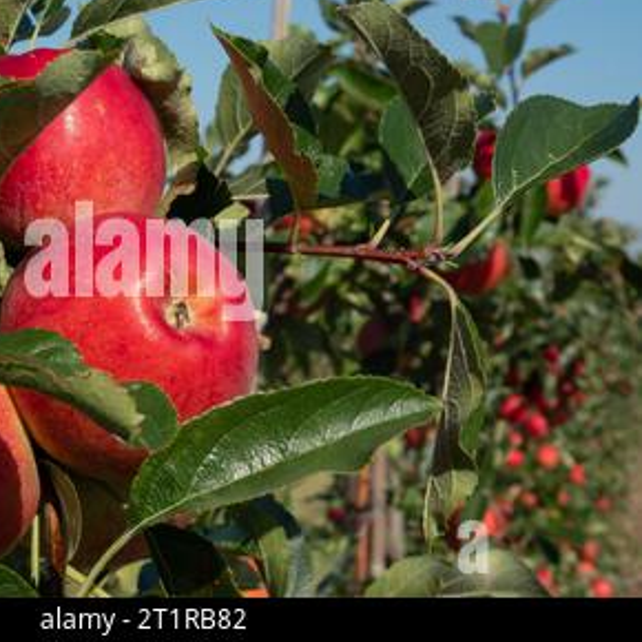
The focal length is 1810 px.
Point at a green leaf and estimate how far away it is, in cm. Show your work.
Location: (275, 443)
Edges: (131, 492), (426, 395)
Size in the image = sqrt((426 - 131)**2 + (492 - 395)**2) = 311 px
Physical size ~ 8.9 cm
Distance = focal length * physical size / size in the image = 1810 * 8.9 / 311 = 51.8 cm
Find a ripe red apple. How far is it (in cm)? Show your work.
Location: (133, 328)
Edges: (23, 415), (224, 257)
Size in the image = sqrt((224 - 23)**2 + (415 - 257)**2) = 256 px
Physical size ~ 7.5 cm
Distance = focal length * physical size / size in the image = 1810 * 7.5 / 256 = 53.0 cm
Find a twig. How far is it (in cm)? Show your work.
Location: (364, 253)
Edges: (266, 249), (446, 260)
Size in the image = sqrt((446 - 266)**2 + (260 - 249)**2) = 180 px
Physical size ~ 6.0 cm
Distance = focal length * physical size / size in the image = 1810 * 6.0 / 180 = 60.3 cm
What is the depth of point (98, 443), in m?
0.53
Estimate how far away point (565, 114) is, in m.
0.60
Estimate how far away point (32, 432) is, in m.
0.56
